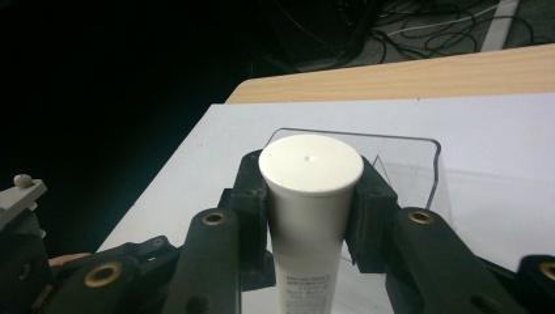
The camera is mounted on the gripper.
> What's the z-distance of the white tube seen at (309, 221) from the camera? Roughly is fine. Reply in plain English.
The white tube seen at (309, 221) sits about 8 cm away.
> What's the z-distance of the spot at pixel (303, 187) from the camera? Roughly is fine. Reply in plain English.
The spot at pixel (303, 187) sits about 7 cm away.
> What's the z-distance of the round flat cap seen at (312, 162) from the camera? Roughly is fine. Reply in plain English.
The round flat cap seen at (312, 162) sits about 8 cm away.
